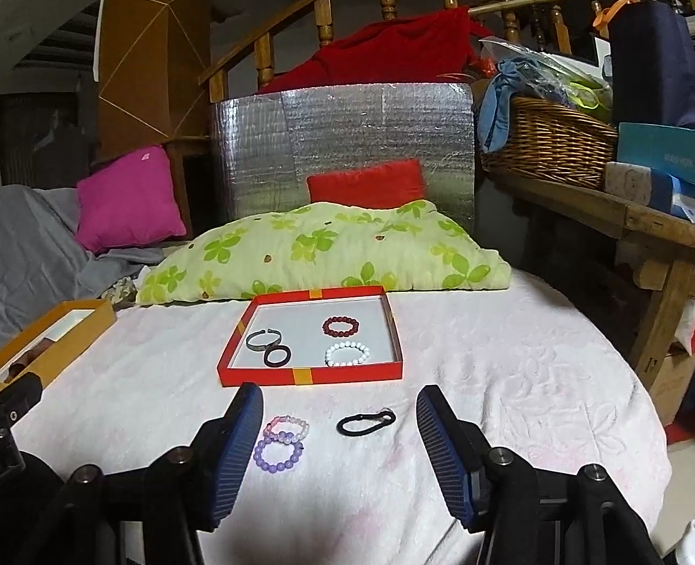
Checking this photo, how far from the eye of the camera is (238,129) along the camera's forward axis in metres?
1.19

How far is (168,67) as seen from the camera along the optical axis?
93.1 cm

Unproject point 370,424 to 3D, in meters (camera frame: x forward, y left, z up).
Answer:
(0.376, -0.029, -0.167)

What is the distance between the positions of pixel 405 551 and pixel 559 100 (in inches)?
36.21

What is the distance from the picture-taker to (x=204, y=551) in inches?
8.83

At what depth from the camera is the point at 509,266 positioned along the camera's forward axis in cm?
74.9

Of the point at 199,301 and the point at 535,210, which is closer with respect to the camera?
the point at 199,301

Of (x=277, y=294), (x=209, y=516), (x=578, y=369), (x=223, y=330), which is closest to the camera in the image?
(x=209, y=516)

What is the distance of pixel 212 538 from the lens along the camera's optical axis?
9.41 inches

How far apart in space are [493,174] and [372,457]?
94.5 centimetres

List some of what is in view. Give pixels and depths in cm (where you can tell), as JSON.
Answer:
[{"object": "black loop-shaped clasp", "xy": [364, 422], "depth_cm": 38.0}, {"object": "white beaded bracelet", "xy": [347, 353]}, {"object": "lilac beaded bracelet", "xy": [278, 454]}, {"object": "round worktop", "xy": [524, 379], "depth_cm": 42.9}, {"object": "dark red beaded bracelet", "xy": [341, 325]}, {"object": "shallow red cardboard tray", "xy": [311, 377], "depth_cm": 44.7}]

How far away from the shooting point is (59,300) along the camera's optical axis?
680 mm

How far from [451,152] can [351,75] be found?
45.4 centimetres

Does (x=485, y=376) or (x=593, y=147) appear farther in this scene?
(x=593, y=147)

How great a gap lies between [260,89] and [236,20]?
60.1cm

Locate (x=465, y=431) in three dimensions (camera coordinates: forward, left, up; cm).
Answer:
(8.4, -3.3, -4.1)

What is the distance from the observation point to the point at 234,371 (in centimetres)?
44.6

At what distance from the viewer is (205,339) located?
58.5 cm
